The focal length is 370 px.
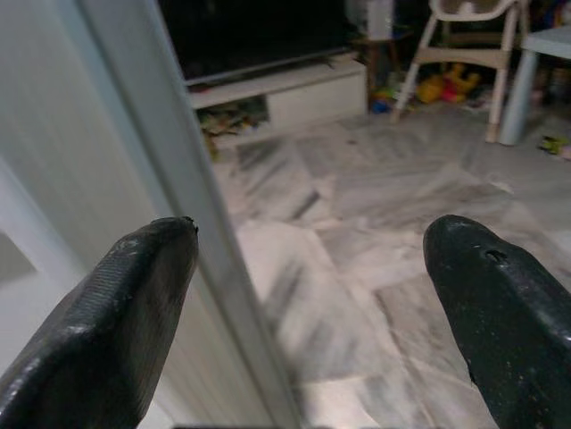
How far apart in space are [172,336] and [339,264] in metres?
1.06

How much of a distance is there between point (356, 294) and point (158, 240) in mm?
998

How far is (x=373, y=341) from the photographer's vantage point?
2.970 ft

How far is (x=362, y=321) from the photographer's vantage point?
0.95m

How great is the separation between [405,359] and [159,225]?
0.90m

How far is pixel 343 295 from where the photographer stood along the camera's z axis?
40.63 inches

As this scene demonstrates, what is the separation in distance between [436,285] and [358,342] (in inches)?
34.53

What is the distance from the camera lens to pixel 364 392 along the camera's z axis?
81.6 cm

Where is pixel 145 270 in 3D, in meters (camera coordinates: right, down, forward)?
(-0.027, 0.010, 0.068)

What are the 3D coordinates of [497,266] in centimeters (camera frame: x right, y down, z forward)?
(3.9, 1.0, 6.9)

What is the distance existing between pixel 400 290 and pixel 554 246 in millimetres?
481

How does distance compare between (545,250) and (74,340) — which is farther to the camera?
(545,250)

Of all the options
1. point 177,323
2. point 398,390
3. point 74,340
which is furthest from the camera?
point 398,390

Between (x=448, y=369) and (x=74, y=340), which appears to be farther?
(x=448, y=369)

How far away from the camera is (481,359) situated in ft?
0.25

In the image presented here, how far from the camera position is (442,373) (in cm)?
82.4

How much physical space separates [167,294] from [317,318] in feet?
3.10

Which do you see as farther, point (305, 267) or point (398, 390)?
point (305, 267)

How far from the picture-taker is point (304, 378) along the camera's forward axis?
858 mm

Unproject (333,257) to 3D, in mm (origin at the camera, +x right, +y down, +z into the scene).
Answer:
(138, 138, 1160)

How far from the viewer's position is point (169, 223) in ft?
0.29

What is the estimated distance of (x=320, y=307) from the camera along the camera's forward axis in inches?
39.75

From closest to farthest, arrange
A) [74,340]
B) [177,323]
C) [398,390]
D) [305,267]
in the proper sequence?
1. [74,340]
2. [177,323]
3. [398,390]
4. [305,267]
